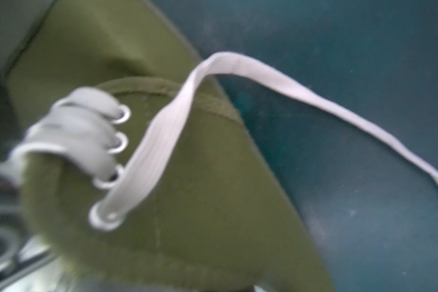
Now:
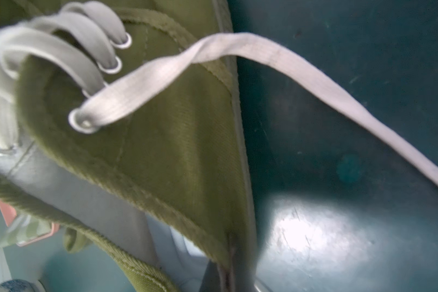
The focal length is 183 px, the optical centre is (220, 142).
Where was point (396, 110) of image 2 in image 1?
[277, 58]
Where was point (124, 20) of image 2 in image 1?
moved
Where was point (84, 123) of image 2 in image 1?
moved
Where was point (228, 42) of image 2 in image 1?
moved
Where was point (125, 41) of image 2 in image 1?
moved
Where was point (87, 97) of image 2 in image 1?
moved
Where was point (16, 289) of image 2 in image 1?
out of view
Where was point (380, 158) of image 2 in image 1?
[266, 95]
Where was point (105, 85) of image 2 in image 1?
moved
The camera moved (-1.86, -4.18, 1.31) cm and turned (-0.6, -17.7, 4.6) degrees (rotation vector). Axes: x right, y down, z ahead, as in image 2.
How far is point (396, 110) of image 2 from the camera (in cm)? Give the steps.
Same point in image 1: (277, 58)
Lens distortion: small, but non-square pixels can throw off triangulation
Depth by eye ≈ 8.9 cm
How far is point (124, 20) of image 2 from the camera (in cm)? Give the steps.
Same point in image 1: it moved, so can't triangulate
Depth by eye ≈ 7.9 cm
